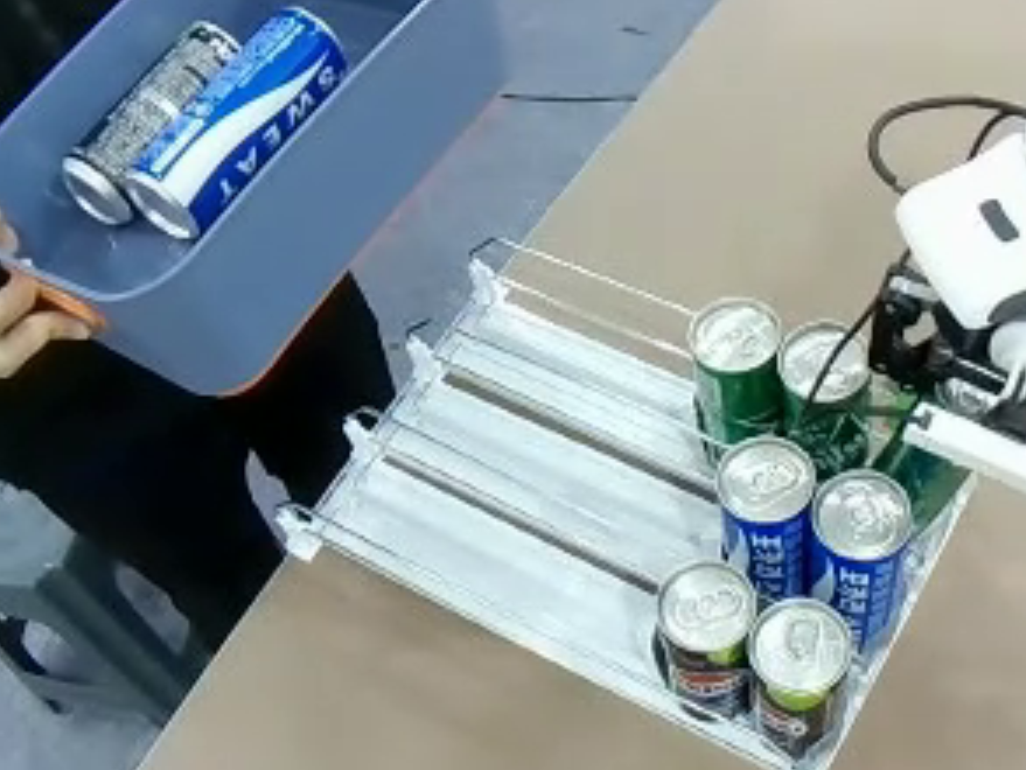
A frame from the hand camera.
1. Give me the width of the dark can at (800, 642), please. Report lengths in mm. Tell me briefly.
The dark can at (800, 642): about 45 millimetres.
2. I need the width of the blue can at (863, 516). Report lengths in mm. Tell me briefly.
Looks like 47 millimetres.
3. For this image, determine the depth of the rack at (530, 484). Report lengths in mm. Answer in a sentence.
It's about 816 millimetres away.
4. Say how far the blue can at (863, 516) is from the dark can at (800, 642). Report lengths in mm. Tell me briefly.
roughly 72 millimetres
